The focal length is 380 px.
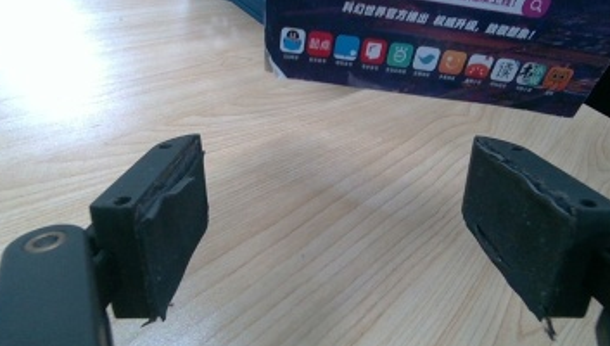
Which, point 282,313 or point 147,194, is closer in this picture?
point 147,194

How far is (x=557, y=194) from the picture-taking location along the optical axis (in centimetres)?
7.5

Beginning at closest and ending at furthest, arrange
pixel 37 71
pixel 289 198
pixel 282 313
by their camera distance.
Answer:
pixel 282 313, pixel 289 198, pixel 37 71

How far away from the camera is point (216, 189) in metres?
0.223

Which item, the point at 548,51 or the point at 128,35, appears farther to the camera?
the point at 128,35

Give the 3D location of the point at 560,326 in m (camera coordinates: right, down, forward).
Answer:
(0.142, 0.085, 0.205)

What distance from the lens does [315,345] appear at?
6.73 inches

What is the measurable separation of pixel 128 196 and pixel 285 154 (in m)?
0.187

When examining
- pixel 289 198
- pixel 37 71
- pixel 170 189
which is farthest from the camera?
pixel 37 71

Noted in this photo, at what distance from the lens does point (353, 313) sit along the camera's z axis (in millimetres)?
185

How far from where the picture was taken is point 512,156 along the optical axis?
0.300ft

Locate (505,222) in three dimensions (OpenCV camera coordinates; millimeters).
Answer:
(48, 12, 90)

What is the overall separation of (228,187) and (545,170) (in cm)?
17.4

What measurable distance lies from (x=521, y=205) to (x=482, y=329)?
0.139 meters

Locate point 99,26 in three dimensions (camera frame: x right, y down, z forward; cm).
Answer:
(-17.7, -12.6, 32.1)

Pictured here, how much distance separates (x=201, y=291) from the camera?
0.178m

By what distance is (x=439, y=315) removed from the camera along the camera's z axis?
19.4cm

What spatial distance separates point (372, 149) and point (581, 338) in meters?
0.167

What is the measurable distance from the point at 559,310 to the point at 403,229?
0.505ft

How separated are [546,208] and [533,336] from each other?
0.161 metres

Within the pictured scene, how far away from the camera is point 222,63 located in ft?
1.058

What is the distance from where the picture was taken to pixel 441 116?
339 mm

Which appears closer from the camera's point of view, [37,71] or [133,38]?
[37,71]
